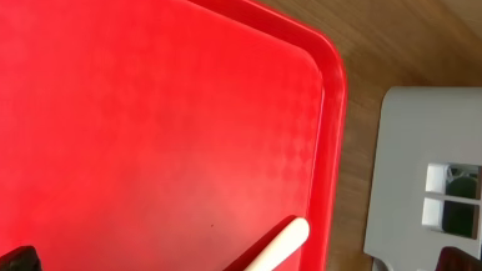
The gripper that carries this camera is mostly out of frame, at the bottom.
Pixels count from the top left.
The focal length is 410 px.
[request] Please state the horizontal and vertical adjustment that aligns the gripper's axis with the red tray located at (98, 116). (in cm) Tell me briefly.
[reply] Move 8.1 centimetres to the left and 2.5 centimetres down.
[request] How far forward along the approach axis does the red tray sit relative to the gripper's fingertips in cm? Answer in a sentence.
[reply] Along where the gripper points, the separation between its tips and the red tray is 13.7 centimetres.
